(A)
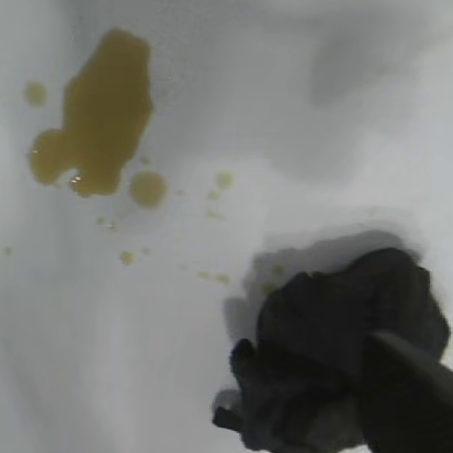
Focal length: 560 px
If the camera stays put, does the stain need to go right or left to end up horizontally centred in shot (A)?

right

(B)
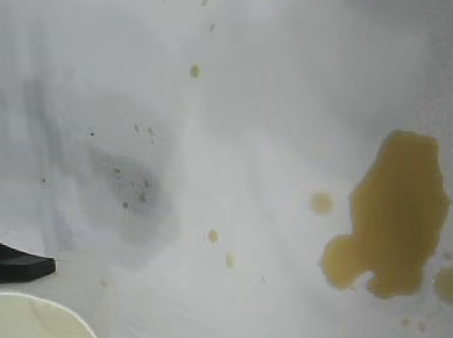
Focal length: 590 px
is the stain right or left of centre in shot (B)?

right

